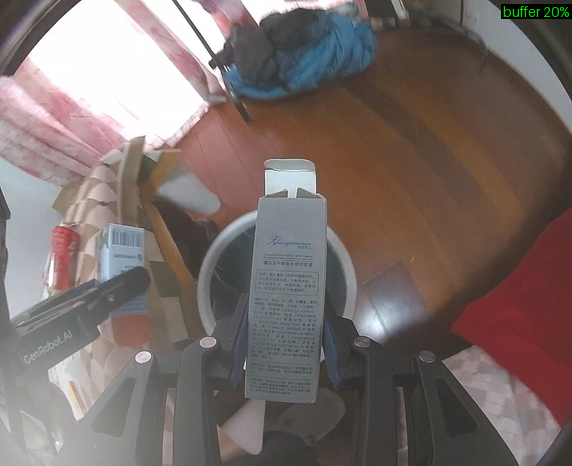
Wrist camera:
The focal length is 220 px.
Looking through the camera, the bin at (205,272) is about 34.4 centimeters away.
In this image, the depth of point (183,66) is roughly 59.9 centimeters.
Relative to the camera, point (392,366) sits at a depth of 6.4 centimeters.
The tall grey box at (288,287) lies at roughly 9.8 centimeters from the camera.
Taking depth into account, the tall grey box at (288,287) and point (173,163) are 51.8 centimeters apart.
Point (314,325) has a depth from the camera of 9.4 centimeters.
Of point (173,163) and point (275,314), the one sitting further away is point (173,163).
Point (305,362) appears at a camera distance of 9.0 centimeters.
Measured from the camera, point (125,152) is 35.9 centimeters away.
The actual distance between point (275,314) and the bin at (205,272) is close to 27.8 centimeters.
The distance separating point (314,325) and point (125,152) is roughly 50.2 centimeters.
